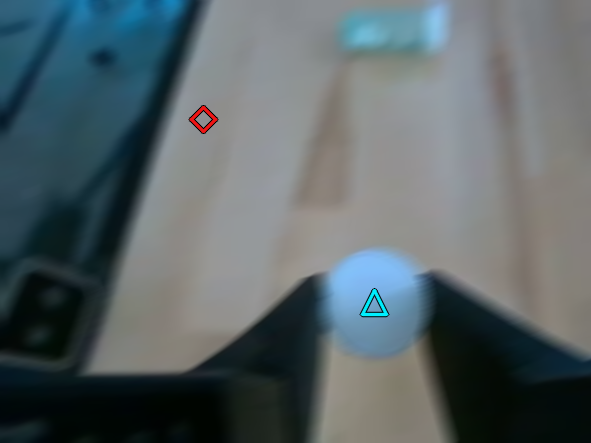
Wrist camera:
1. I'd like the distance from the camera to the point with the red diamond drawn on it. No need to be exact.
281 mm
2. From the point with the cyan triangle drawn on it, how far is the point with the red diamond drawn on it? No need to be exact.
221 mm
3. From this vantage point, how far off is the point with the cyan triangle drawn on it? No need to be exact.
97 mm
